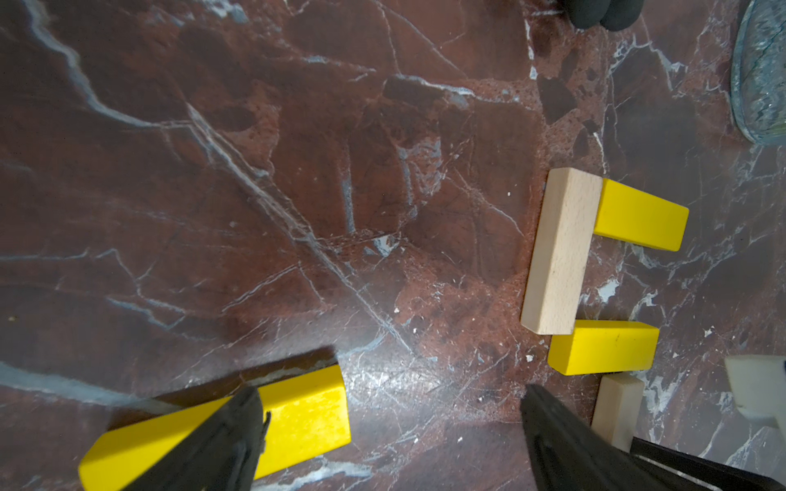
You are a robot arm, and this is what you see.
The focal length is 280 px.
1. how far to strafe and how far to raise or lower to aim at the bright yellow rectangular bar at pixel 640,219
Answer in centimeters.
15.8 right, then 2.2 up
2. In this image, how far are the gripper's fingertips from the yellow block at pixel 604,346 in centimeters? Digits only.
16.4
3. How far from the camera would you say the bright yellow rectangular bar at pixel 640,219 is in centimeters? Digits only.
17.5
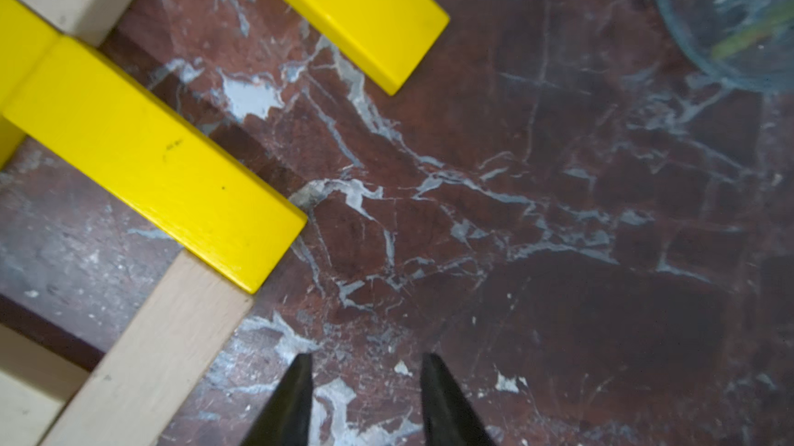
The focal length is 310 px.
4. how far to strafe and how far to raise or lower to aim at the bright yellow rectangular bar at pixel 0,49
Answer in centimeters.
10.8 left, then 8.2 up
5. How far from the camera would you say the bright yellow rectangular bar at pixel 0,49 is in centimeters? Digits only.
9.0
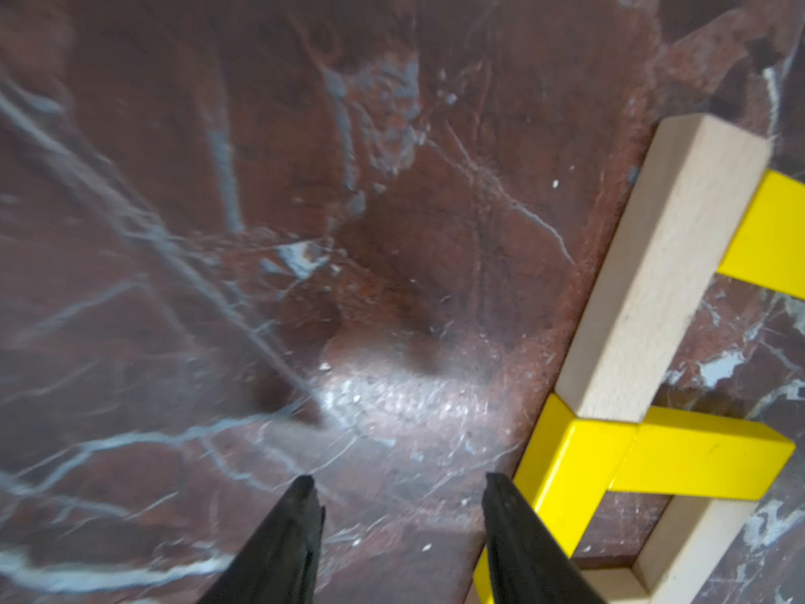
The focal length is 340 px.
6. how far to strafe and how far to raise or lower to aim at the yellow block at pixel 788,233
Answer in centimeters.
12.1 right, then 5.8 up
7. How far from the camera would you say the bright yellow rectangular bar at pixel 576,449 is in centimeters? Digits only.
11.9
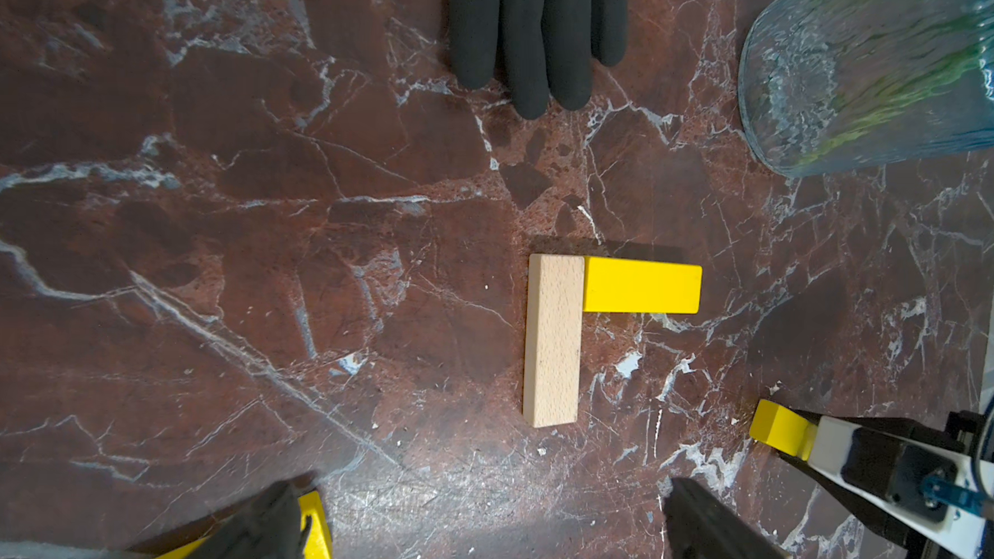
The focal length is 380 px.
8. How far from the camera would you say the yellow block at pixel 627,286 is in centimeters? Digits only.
22.4
